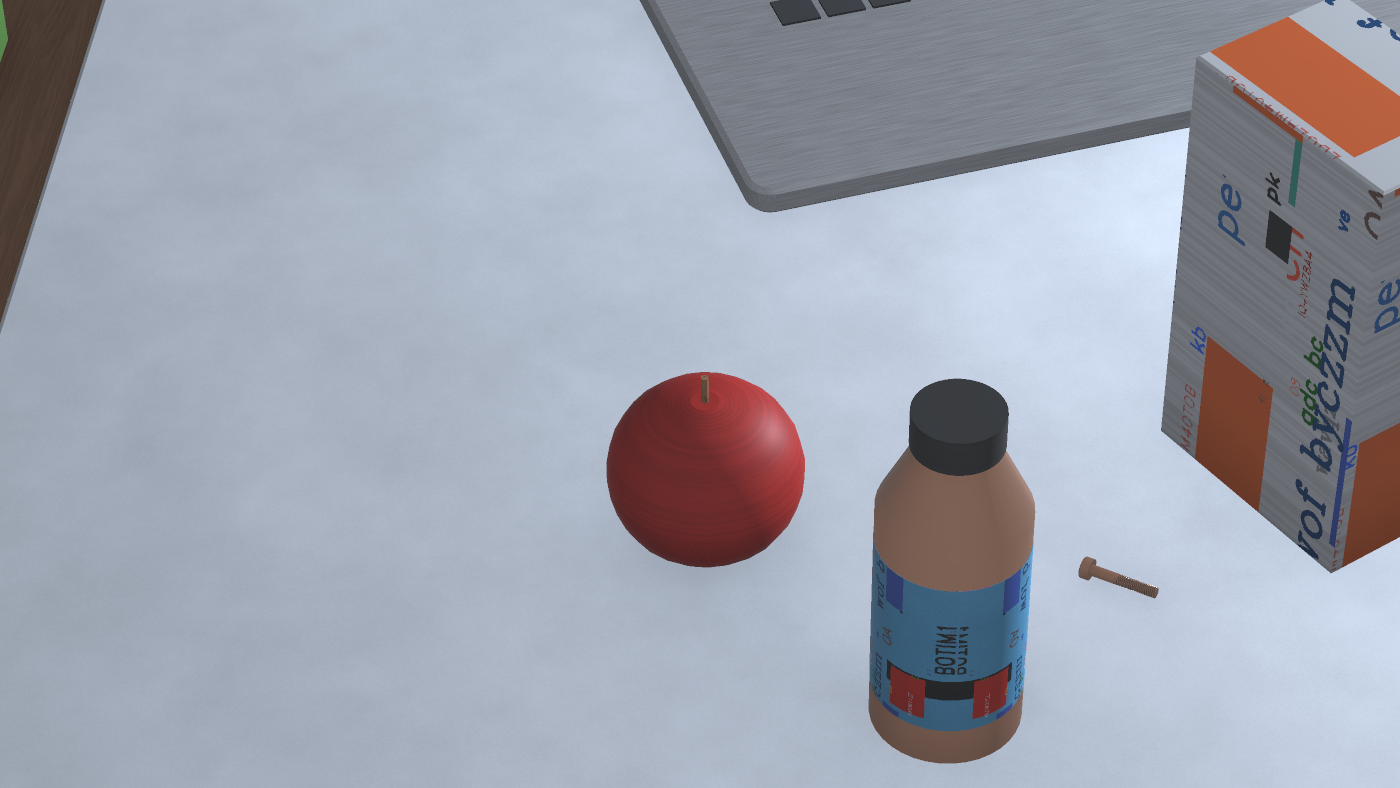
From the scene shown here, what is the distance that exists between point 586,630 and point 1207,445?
227 mm

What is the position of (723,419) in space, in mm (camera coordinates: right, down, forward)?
(8, 8, 1247)

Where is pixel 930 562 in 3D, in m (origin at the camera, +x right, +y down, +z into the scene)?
(0.070, 0.051, 1.155)

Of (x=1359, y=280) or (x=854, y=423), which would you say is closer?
(x=1359, y=280)

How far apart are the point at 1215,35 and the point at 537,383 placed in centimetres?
32.5

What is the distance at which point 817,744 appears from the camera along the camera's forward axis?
1218mm

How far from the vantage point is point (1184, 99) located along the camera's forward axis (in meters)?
1.46

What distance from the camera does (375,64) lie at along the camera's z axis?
1.50 m

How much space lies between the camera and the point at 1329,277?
1.21 meters

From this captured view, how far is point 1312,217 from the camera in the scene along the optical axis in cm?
120.5

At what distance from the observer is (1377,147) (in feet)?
3.89

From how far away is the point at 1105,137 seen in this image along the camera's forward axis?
145.2cm

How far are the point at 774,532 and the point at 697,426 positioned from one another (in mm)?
46

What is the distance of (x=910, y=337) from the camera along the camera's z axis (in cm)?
137.1

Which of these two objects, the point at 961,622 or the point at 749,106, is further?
the point at 749,106

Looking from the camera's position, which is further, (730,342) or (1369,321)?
(730,342)

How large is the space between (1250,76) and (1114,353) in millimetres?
174

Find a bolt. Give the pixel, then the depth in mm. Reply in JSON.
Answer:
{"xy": [1114, 578], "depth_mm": 1268}
